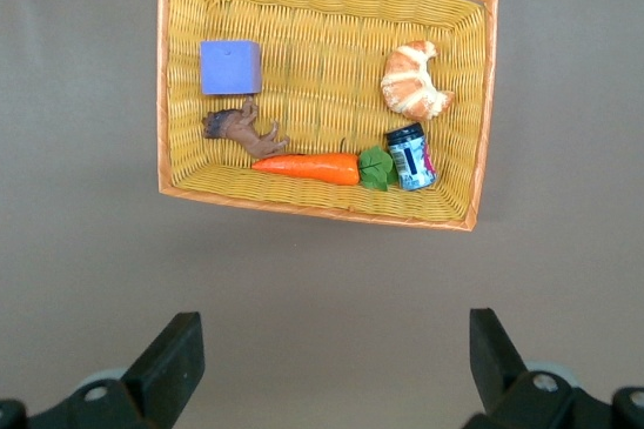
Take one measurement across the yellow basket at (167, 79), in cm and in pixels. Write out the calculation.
True size ~ 39.7 cm
Edges: (157, 77), (491, 112)
Apparent size = sqrt((491 - 157)**2 + (112 - 77)**2) = 336 px
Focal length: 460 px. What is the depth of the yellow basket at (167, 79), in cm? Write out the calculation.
Depth = focal length * true size / apparent size = 460 * 39.7 / 336 = 54.4 cm
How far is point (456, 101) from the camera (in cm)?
58.4
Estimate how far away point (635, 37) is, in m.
0.58
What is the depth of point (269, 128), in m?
0.60
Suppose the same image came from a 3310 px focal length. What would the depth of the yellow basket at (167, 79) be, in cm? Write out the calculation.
Depth = focal length * true size / apparent size = 3310 * 39.7 / 336 = 391.1 cm
